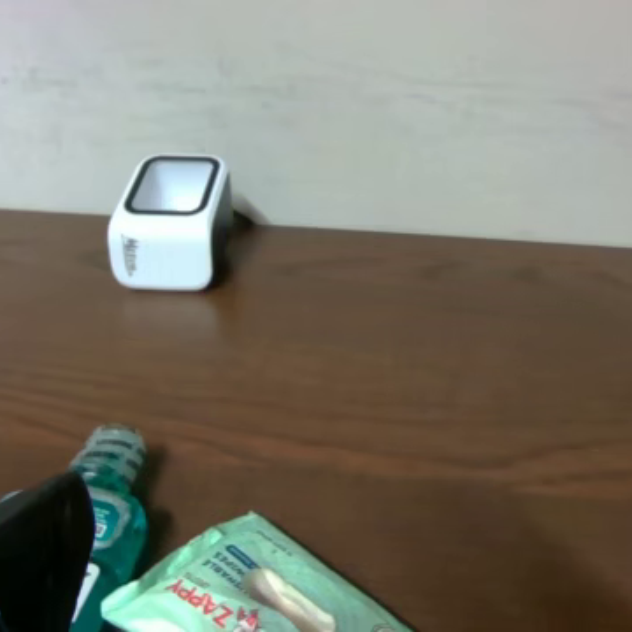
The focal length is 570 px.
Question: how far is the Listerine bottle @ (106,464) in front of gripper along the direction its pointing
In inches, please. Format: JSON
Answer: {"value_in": 6.0}

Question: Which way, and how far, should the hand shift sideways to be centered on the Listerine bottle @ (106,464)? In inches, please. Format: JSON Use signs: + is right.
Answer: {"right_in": -5.1}

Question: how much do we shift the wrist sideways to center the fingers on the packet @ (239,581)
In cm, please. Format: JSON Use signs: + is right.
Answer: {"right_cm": -5.2}

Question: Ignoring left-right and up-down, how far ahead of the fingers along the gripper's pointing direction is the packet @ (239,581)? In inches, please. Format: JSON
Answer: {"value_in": 3.5}

